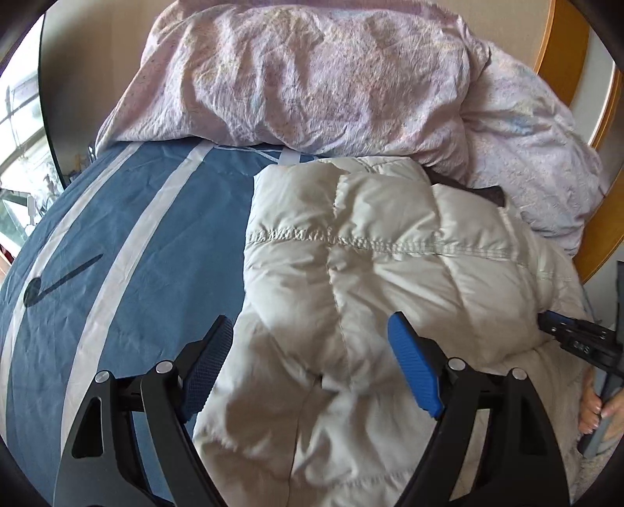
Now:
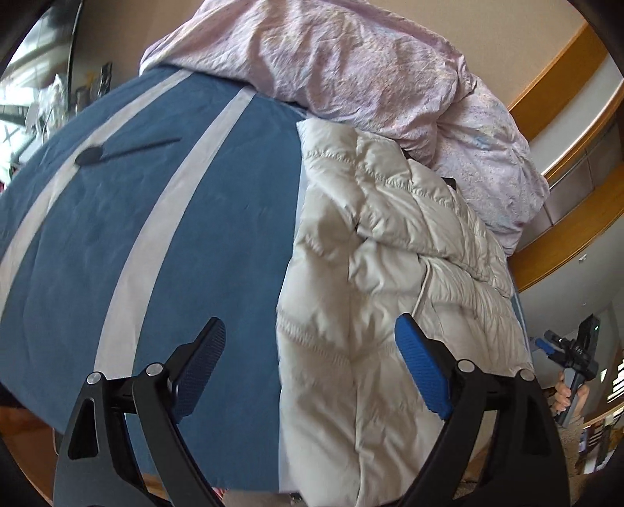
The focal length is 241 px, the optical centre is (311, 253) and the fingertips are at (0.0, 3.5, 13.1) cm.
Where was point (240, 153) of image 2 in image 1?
[167, 255]
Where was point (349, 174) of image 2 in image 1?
[312, 267]
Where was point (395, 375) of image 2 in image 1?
out of view
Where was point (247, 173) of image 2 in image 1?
[170, 288]
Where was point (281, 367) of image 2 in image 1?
out of view
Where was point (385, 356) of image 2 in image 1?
out of view
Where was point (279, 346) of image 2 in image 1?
out of view
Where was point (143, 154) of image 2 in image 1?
[69, 285]
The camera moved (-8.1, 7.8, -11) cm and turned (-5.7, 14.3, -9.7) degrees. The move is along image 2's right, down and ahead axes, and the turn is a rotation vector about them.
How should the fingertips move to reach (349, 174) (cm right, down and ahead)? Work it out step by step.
Same point in image 1: (312, 267)
Lens distortion: small
Without the rotation = (312, 267) rotated by (5.7, -14.3, 9.7) degrees = (250, 238)
Shift in x = 250 - 349 = -99 px
Pixels from centre = 250 - 311 = -61 px
Depth = (focal length × move right - pixels from centre × move ahead) / shift = (241 × (-8.1) - (-61) × (-11)) / (-99) = (-1952.1 - 671) / (-99) = -2623.1 / (-99) = 26.5 cm
Right of the camera ≈ 4.4 cm
Down from the camera ≈ -9.1 cm
From the fingertips = (right, down, depth) - fingertips = (4.4, -9.1, 26.5) - (0.0, 3.5, 13.1) = (4.4, -12.6, 13.4) cm
Between the fingers? no
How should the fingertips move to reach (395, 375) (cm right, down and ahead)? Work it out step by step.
Same point in image 1: out of view, so can't triangulate
Estimated depth ≈ 16.1 cm
Right of the camera ≈ 6.5 cm
Down from the camera ≈ 9.4 cm
From the fingertips = (right, down, depth) - fingertips = (6.5, 9.4, 16.1) - (0.0, 3.5, 13.1) = (6.5, 5.9, 3.0) cm
Between the fingers? no
